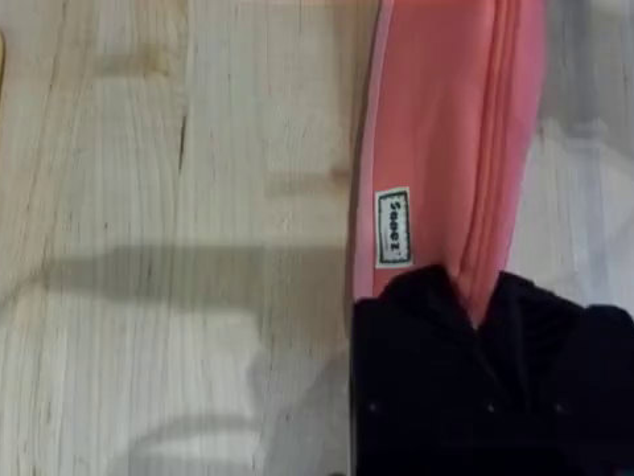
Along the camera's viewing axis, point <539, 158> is 28.8 centimeters out.
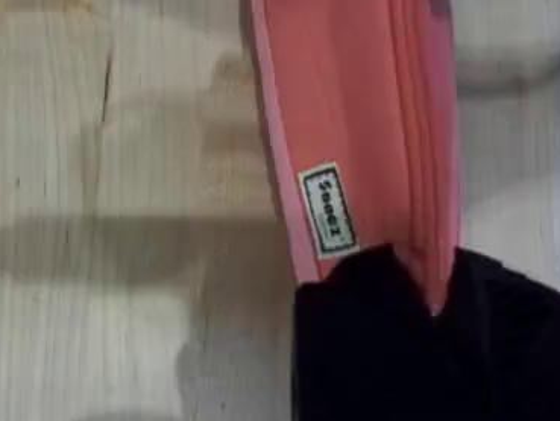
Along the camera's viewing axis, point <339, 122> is 19.3 centimeters out.
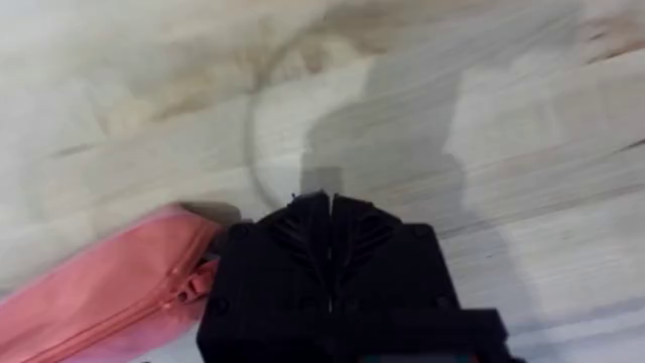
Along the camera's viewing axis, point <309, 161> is 25.7 centimeters out.
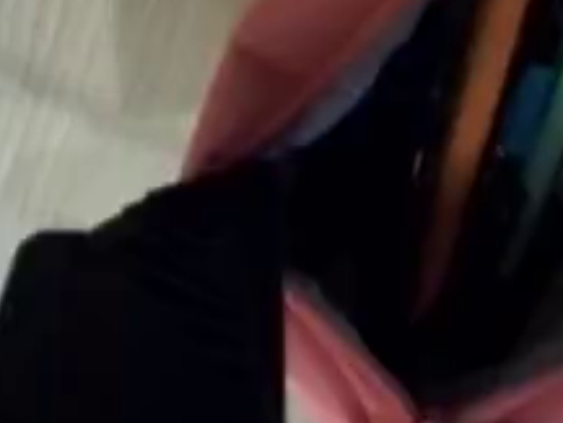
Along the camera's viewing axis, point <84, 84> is 26.2 centimeters out.
